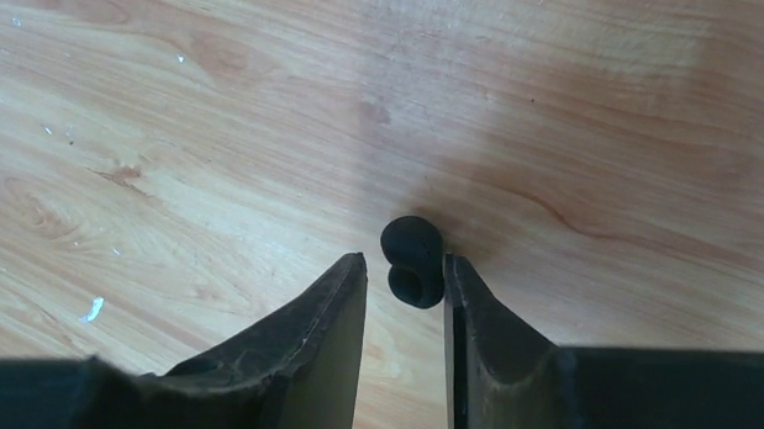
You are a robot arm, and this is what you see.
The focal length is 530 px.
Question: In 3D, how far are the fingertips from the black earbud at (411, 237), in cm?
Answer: 1 centimeter

